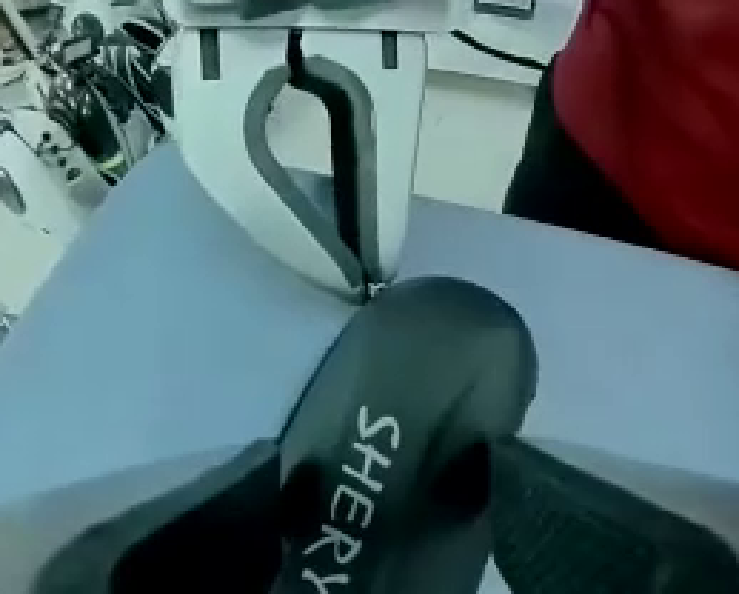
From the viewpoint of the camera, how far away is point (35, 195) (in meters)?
1.112

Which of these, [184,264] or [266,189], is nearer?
[266,189]

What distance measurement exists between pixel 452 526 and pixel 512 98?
4.811 feet

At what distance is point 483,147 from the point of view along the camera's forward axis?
1.241m

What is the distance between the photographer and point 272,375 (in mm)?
185

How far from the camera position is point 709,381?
0.152 m

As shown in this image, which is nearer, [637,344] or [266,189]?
[266,189]

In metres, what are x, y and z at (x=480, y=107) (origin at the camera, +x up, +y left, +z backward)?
(0.622, -0.369, -1.301)

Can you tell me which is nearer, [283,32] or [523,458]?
[523,458]

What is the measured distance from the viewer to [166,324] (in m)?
0.202

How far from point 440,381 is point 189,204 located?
0.191 metres

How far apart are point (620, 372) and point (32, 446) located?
26.4 centimetres

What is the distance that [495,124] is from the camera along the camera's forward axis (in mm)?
1266

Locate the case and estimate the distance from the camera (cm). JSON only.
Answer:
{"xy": [415, 435], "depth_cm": 10.4}

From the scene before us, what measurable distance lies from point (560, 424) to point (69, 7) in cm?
230.3

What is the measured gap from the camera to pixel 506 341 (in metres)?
0.114

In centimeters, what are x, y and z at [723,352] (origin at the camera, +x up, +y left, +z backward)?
(-2.9, -15.2, -15.6)

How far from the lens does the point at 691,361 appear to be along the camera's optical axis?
15.7cm
